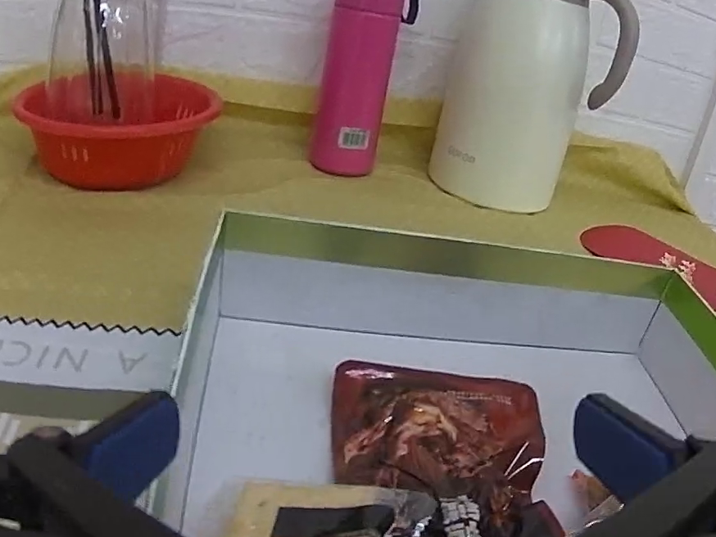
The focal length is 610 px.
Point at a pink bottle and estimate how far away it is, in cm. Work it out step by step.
Pixel: (364, 70)
Edge pixels: (323, 61), (390, 78)
Size in pixels = √((390 − 323)² + (78 − 61)²) = 69 px
Real size ≈ 6.4 cm
Distance = focal length × real size / size in pixels = 610 × 6.4 / 69 = 56.6 cm
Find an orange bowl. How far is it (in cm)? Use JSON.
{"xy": [118, 136], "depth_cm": 40.9}
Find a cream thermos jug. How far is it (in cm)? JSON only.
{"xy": [528, 73], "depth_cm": 52.6}
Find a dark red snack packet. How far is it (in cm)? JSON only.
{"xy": [432, 422], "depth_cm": 28.0}
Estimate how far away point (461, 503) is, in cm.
22.7
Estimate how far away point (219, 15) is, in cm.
55.8
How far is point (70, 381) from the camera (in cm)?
26.9
